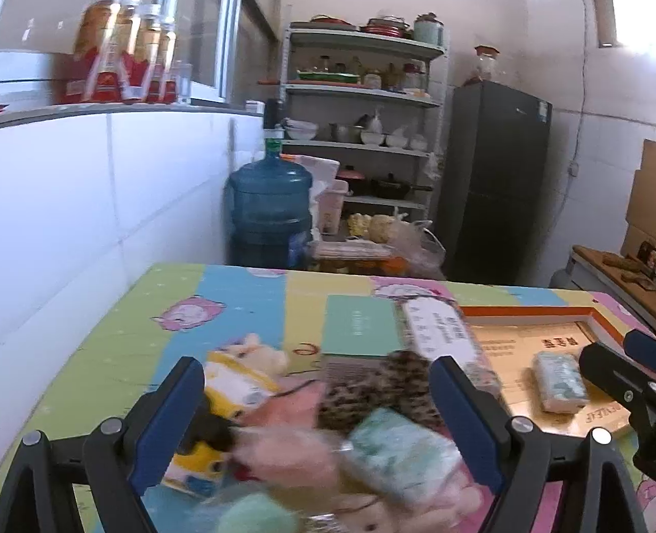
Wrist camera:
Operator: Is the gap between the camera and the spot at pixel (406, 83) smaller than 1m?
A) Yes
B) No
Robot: B
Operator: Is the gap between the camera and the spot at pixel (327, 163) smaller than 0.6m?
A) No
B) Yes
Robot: A
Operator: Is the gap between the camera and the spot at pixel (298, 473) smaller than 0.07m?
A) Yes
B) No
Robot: B
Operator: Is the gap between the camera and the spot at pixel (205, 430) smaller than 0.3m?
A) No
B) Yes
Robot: B
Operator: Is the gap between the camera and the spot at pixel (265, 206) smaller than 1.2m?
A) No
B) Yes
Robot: B
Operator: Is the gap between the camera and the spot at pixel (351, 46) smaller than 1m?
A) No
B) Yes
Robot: A
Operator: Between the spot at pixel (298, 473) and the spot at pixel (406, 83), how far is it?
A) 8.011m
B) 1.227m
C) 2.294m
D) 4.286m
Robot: C
